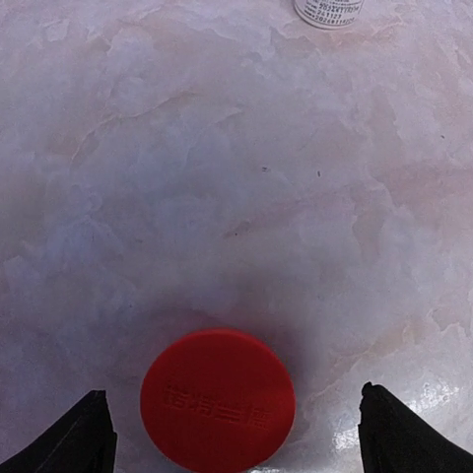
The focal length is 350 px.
> To stack the white bottle at column 323, row 14 on top of the red cap at column 218, row 404, which way across the picture must the white bottle at column 323, row 14 be moved, left or right?
left
> With a barrier placed midway between the red cap at column 218, row 404 and the white bottle at column 323, row 14, which side of it in the image, left or right, would the arm reach to grab the white bottle at column 323, row 14?
right
